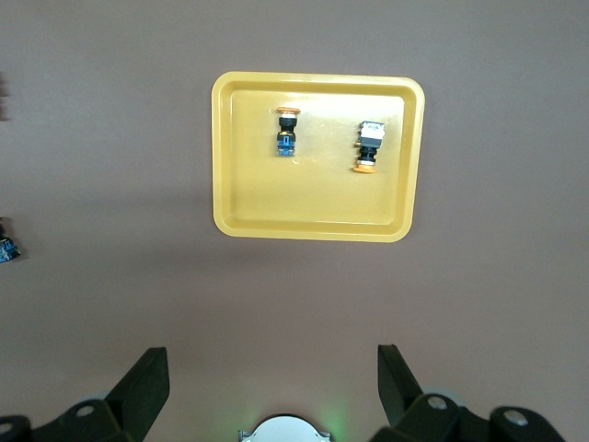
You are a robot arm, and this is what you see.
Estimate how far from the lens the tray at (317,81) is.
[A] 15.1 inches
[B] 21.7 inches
[B] 21.7 inches
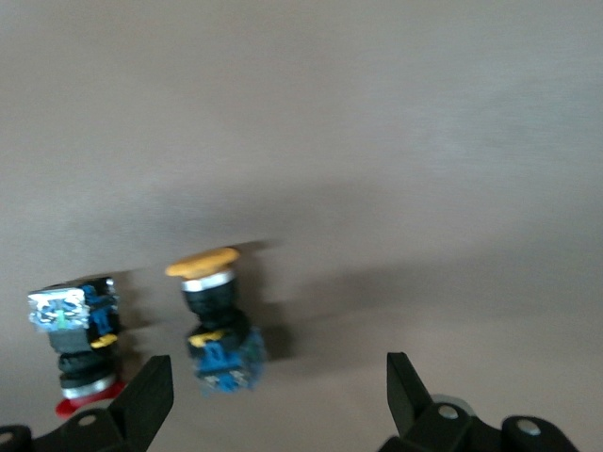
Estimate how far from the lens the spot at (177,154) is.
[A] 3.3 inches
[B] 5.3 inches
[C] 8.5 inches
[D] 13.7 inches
[C] 8.5 inches
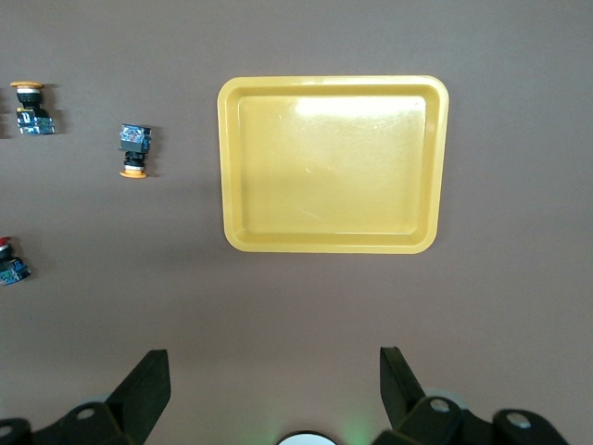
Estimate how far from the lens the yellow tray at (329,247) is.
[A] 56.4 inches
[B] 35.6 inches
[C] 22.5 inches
[C] 22.5 inches
